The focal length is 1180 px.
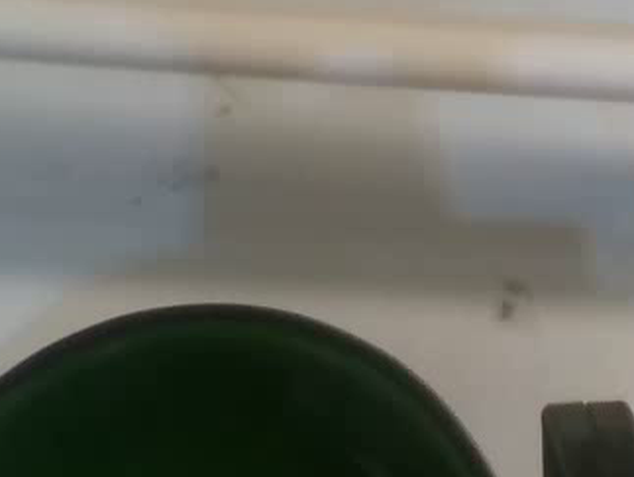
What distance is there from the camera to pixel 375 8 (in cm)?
41.8

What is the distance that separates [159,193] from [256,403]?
0.10 meters

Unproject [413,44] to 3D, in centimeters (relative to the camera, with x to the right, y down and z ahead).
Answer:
(2.2, -4.4, 26.6)

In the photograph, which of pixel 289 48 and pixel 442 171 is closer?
pixel 289 48

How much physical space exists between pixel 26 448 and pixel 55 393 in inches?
0.63

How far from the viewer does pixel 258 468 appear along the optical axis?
32.7 cm

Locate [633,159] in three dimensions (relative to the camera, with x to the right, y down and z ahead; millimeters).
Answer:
(106, -26, 396)

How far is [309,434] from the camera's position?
0.32 m

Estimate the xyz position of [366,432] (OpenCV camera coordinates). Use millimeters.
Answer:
(13, 51, 311)

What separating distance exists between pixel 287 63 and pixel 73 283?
132 millimetres

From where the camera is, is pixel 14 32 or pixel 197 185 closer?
pixel 14 32

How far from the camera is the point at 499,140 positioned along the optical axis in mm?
397

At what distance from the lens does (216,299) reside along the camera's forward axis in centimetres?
36.8

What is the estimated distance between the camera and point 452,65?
26.7 centimetres

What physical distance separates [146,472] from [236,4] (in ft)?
0.42

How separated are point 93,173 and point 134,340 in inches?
4.00

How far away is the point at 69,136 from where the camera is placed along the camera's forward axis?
1.281ft

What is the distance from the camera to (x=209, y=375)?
309mm

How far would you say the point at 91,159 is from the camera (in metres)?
0.39

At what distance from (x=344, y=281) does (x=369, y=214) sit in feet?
0.08
